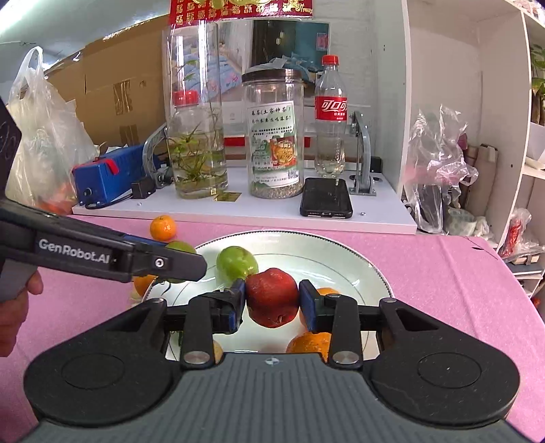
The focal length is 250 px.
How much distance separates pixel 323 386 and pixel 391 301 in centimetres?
5.7

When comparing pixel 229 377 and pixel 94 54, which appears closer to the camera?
pixel 229 377

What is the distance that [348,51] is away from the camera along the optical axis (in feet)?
1.567

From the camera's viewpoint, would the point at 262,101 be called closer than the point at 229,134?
Yes

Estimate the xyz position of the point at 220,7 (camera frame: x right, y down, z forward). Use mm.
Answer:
(-128, -527, 448)

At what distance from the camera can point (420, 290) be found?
0.222m

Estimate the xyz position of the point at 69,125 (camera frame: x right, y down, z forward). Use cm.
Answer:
(-40.2, -18.9, 35.6)

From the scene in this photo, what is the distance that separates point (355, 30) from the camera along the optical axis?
0.448m

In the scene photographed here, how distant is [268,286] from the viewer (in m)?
0.133

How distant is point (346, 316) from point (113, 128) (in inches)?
31.90

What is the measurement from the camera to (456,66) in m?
0.434

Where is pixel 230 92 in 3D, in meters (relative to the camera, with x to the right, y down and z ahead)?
(-0.103, -0.310, 0.551)

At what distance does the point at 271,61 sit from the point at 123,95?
0.433 meters

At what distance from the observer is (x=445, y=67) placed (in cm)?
44.5

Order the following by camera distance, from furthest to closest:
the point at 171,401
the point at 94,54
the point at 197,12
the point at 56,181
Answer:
the point at 94,54, the point at 197,12, the point at 56,181, the point at 171,401

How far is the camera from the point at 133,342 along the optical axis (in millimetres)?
55

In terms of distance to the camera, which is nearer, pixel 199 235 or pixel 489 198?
pixel 199 235

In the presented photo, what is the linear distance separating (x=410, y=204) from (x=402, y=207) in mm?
58

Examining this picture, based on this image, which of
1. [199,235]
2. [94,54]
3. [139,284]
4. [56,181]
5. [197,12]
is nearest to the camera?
[139,284]

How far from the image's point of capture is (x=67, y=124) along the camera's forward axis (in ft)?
1.153

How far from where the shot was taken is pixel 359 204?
370mm

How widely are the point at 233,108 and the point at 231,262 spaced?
1.550 feet

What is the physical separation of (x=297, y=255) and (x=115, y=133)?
695 mm
